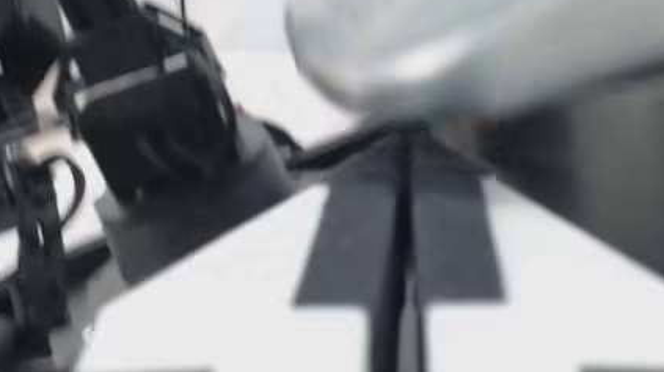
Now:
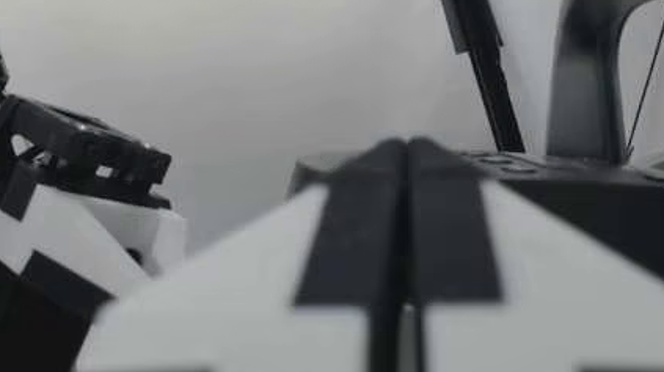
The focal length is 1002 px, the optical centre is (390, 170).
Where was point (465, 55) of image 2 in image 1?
out of view
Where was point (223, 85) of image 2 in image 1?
out of view
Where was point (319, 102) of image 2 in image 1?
out of view
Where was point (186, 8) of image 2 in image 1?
out of view
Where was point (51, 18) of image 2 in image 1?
out of view
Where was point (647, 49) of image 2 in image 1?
out of view
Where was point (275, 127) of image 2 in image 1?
out of view
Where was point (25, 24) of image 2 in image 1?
out of view
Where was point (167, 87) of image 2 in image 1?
out of view
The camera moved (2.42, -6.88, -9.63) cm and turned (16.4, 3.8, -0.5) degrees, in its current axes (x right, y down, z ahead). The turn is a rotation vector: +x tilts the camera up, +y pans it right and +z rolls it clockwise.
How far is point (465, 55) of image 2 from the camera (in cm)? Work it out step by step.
In image 1: out of view, so can't triangulate
Depth ≈ 88.5 cm
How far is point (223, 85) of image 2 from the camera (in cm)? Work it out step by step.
In image 1: out of view, so can't triangulate
Depth ≈ 86.2 cm
